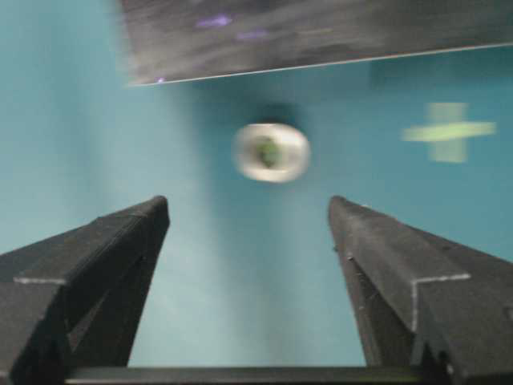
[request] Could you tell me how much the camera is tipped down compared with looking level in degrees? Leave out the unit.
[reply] 68
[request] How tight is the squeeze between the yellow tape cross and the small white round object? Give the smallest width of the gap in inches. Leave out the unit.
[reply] 1.5
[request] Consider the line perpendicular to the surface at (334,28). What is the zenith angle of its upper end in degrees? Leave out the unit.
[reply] 3
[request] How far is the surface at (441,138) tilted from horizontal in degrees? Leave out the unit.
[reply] 0
